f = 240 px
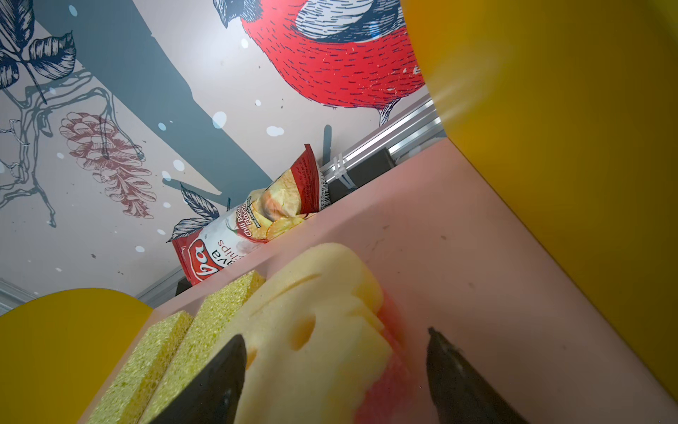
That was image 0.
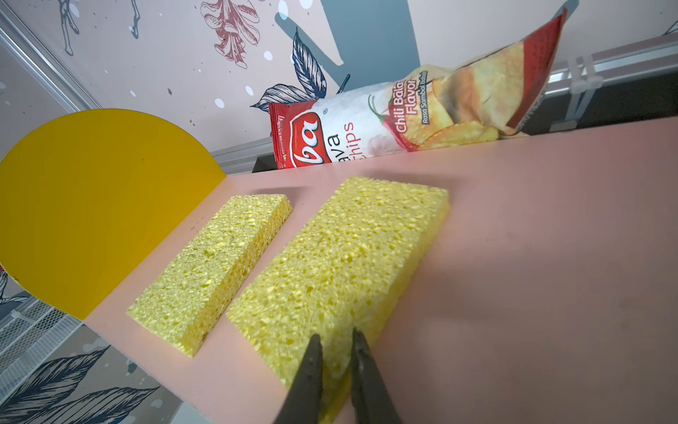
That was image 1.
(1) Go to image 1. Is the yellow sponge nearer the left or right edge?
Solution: left
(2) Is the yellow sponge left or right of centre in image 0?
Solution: left
